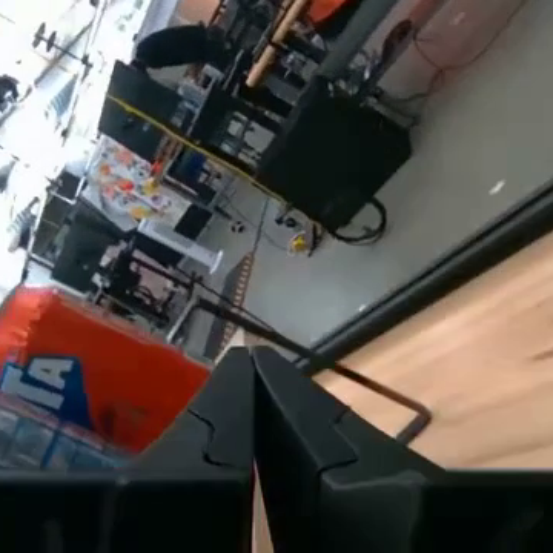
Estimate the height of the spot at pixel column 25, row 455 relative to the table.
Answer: about 0.231 m
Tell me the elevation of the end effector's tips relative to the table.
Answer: about 0.197 m
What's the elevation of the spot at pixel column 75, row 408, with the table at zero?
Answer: about 0.219 m
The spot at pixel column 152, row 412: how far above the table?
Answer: about 0.186 m
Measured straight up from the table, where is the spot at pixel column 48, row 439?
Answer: about 0.226 m
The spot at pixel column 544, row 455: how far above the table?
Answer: about 0.000 m
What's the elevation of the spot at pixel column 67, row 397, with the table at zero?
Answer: about 0.225 m
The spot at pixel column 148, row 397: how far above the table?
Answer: about 0.190 m
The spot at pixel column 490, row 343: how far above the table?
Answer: about 0.000 m
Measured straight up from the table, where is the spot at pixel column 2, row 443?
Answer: about 0.240 m
